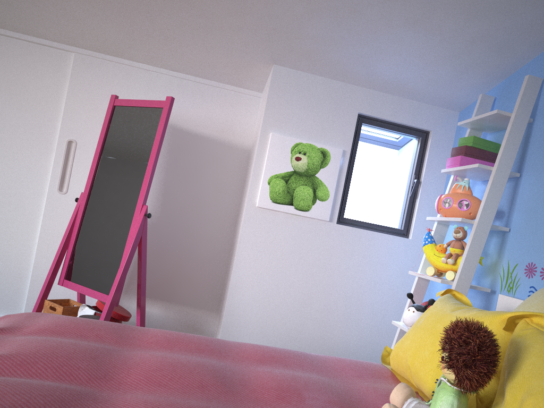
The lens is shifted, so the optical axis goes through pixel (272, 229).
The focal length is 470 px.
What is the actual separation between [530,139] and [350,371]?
58.1 inches

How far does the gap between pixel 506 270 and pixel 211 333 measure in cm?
182

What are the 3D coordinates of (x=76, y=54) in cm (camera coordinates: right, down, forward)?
(-121, -109, 292)

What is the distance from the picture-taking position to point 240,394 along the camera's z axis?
48.4 inches

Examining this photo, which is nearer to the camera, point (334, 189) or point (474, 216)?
point (474, 216)

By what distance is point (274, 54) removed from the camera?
266cm

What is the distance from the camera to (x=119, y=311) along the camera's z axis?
261cm

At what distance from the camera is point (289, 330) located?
2834 mm

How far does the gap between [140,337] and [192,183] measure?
5.36 ft

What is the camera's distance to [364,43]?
8.02 feet

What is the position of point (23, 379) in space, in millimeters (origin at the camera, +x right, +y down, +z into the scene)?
(-573, 344, 1083)

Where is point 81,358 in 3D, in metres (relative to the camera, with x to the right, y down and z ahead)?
(-0.50, 0.34, 1.23)

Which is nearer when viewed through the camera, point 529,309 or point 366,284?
point 529,309

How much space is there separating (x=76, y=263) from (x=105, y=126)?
31.6 inches

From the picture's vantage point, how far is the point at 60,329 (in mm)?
1484

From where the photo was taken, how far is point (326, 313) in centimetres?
287

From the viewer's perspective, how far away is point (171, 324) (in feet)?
10.1

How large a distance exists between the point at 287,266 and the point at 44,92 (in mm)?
1844

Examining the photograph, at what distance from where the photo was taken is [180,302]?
3.08 metres

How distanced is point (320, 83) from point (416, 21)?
0.72 m

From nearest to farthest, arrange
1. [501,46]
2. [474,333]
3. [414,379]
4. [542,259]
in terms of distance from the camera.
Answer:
1. [474,333]
2. [414,379]
3. [542,259]
4. [501,46]

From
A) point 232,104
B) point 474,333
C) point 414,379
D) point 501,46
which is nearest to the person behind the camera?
point 474,333

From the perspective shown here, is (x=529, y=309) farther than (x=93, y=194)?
No
